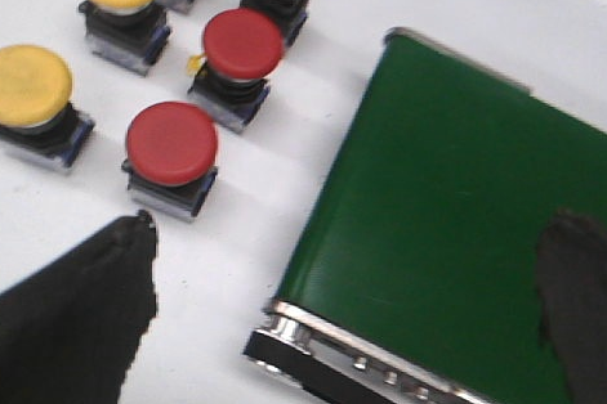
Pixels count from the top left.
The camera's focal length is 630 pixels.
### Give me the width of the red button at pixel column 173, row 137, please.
3.6 centimeters

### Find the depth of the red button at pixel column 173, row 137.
26.9 centimeters

